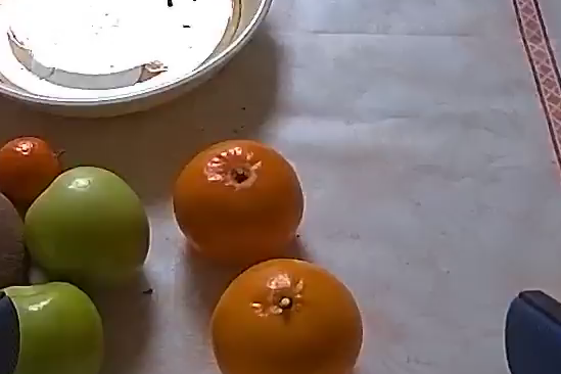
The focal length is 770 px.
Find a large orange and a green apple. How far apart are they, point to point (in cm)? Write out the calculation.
Large orange: at (287, 330), depth ≈ 28.9 cm
Green apple: at (60, 330), depth ≈ 29.6 cm
Gap in the image plane ≈ 9.2 cm
Depth gap = 29.6 - 28.9 = 0.7 cm
Distance = √(gap in the image plane² + depth gap²) = √(9.2² + 0.7²) = 9.2 cm
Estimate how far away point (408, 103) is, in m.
0.429
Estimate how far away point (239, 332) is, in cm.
29.4
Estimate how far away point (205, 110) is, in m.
0.422
